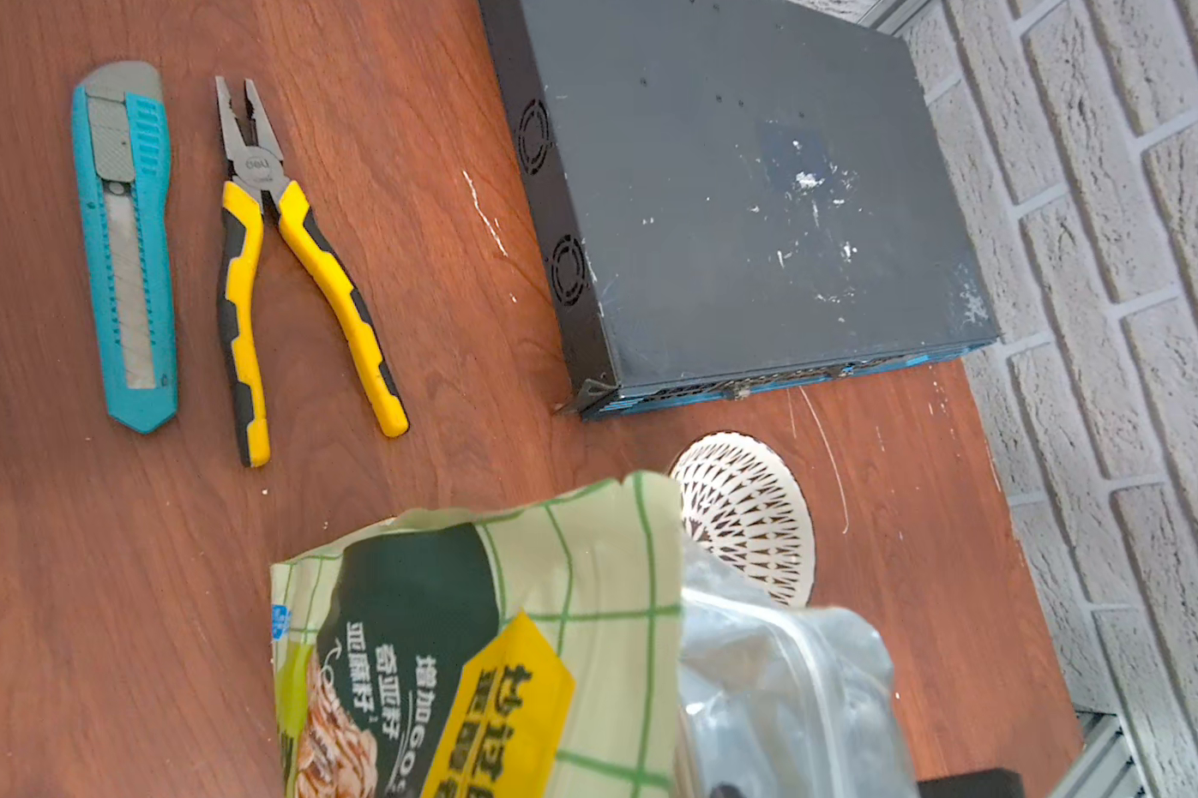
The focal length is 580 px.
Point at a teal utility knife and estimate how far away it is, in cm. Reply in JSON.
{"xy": [118, 116], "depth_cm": 25.3}
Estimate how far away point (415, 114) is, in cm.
34.1
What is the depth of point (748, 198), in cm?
40.1
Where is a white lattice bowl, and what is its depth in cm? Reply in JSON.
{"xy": [747, 519], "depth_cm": 36.8}
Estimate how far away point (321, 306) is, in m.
0.29
